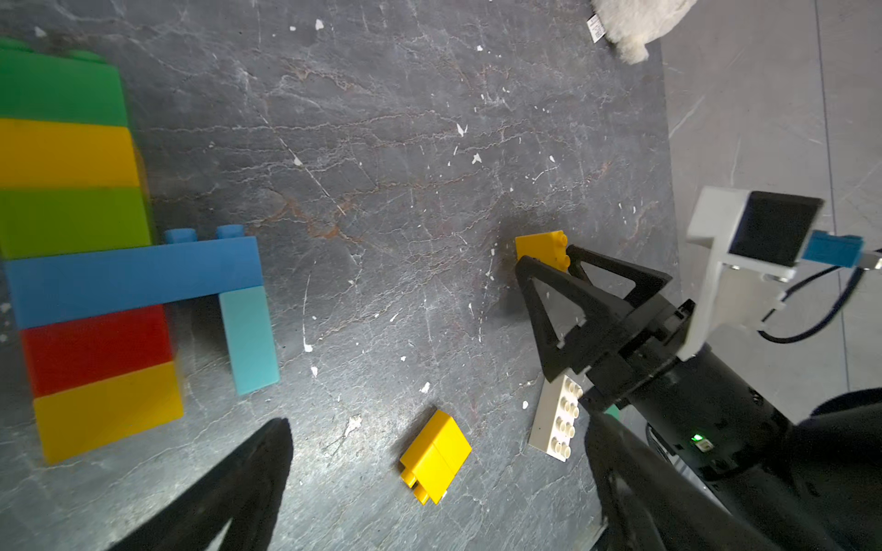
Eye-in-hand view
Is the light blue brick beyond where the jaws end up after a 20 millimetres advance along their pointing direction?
yep
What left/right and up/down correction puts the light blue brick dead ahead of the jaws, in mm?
left: 76 millimetres and up: 9 millimetres
